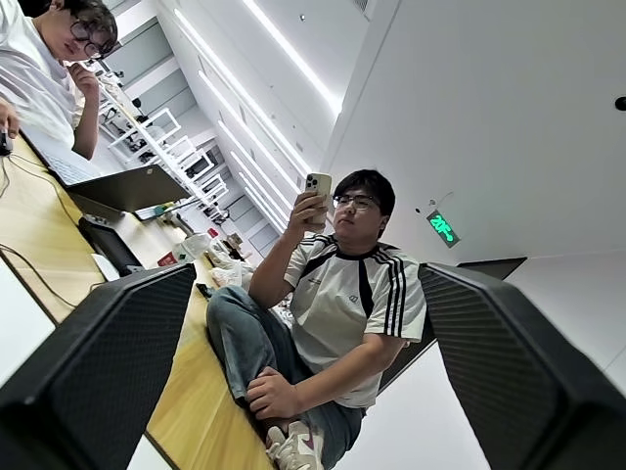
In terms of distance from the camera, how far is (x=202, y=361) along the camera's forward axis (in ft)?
2.40

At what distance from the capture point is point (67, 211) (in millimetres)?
670

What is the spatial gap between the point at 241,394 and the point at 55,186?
2.195ft

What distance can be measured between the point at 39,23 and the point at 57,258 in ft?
3.12

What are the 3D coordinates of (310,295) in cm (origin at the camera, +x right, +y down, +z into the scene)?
(-0.1, 14.3, 100.3)

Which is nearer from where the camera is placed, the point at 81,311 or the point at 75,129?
the point at 81,311

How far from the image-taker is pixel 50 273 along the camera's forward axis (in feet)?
1.55

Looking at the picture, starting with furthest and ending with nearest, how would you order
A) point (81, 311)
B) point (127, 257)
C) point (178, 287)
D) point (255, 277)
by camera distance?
point (255, 277), point (127, 257), point (178, 287), point (81, 311)

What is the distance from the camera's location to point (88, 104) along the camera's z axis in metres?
1.12

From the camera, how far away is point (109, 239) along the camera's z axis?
0.69 metres

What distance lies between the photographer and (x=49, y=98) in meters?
0.95

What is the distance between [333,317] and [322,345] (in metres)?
0.10

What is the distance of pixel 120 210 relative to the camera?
99.6cm

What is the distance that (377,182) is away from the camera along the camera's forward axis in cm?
98.2

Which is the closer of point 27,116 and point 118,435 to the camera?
point 118,435

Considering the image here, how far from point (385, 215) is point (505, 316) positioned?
984 millimetres

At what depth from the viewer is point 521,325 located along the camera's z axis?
0.06m

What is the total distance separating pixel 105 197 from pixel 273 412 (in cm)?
76.3

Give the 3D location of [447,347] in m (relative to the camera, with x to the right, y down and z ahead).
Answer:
(0.039, 0.027, 0.085)

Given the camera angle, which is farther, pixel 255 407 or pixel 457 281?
pixel 255 407

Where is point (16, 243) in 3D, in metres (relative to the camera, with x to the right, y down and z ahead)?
(-0.452, -0.015, 0.451)

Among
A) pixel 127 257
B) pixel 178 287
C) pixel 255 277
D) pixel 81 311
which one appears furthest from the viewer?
pixel 255 277

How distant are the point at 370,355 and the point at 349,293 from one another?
0.20m
